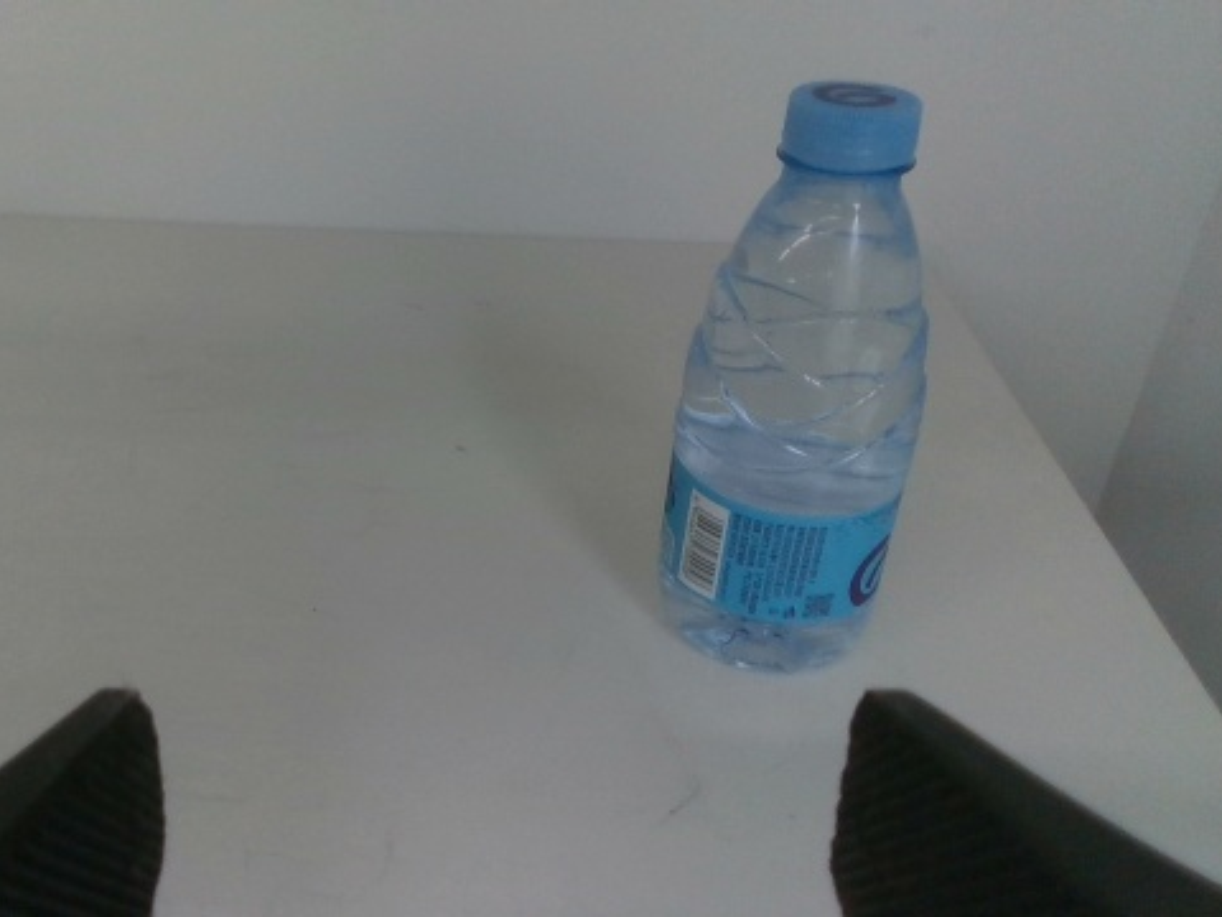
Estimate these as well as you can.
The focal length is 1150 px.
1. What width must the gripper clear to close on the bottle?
2.4 in
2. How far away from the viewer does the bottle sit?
11.6 in
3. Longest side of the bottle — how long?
6.4 in
